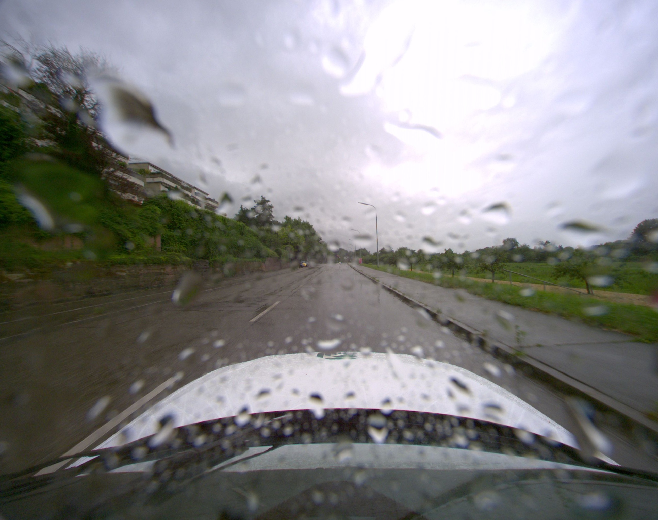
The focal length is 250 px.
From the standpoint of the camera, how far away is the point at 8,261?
724 centimetres

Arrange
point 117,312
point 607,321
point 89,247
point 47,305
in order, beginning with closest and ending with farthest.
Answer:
point 607,321, point 117,312, point 47,305, point 89,247

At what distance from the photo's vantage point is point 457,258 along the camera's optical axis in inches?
1493

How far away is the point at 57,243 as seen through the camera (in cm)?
940

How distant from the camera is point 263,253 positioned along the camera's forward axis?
3143cm

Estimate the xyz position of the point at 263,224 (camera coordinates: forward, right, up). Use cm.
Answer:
(7052, -2002, 975)

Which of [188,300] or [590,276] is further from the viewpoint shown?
[590,276]

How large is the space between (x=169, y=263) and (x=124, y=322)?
8.88 m

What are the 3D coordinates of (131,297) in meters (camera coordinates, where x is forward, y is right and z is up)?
(9.74, -8.00, -1.51)

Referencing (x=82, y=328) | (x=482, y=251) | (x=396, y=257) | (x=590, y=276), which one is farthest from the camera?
(x=396, y=257)

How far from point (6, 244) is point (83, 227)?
2.94 m

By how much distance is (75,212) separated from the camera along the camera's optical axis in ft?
32.5

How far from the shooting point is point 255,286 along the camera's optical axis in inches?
589

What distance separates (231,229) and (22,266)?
18201 mm

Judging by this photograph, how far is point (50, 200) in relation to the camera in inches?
370

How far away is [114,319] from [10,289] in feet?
12.3

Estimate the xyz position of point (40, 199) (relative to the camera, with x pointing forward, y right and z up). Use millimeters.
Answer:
(8808, -10500, 2088)

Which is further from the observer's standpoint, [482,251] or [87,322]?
[482,251]

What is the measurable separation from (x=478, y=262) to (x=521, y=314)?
28.6m

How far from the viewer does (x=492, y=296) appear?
7865 mm

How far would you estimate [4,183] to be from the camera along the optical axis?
803 centimetres

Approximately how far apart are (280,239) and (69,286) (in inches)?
2219

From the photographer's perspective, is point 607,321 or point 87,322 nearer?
point 607,321
